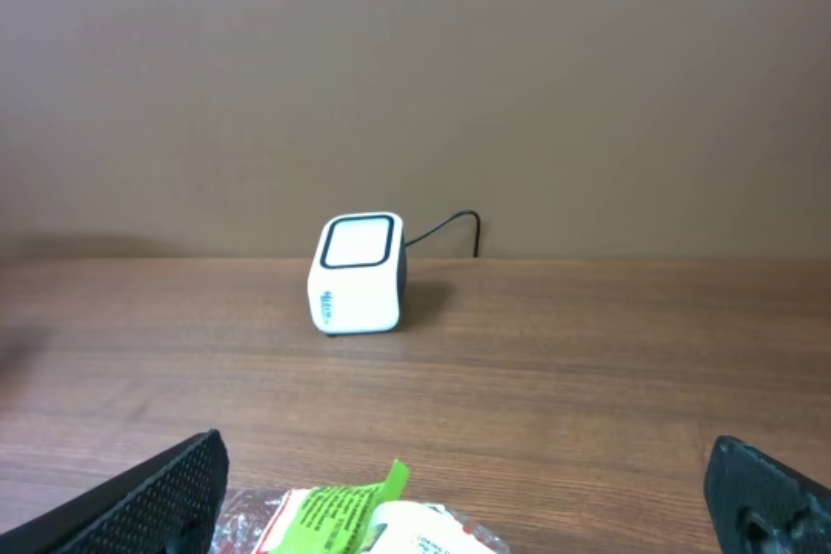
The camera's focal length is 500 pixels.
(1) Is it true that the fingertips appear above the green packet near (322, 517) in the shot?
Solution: yes
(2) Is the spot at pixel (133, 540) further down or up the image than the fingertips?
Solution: down
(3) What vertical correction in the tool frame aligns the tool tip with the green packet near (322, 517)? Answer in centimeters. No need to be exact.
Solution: down 16 centimeters
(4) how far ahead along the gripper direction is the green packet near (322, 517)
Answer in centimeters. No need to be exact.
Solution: 11 centimeters
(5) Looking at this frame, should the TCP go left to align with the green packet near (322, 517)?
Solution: yes
